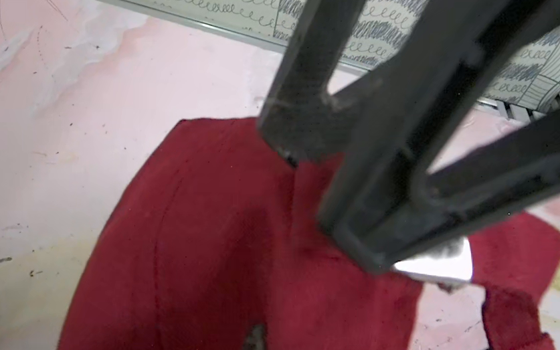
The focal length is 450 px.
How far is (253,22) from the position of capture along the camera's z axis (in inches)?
24.07

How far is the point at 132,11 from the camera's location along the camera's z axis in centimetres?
52.0

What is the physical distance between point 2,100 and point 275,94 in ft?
1.310

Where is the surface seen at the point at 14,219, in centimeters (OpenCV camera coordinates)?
(-19.4, 2.8, 33.5)

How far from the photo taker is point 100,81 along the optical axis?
1.436 ft

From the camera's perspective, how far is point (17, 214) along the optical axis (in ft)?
1.108

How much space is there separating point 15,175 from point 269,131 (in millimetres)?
333

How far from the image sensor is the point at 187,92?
17.85 inches

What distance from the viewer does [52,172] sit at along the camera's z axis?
36.4cm

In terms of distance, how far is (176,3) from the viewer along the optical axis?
2.012 feet

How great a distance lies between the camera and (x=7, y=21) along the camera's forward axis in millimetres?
464

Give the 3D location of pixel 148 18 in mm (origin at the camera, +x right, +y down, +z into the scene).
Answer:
(-159, -178, 518)
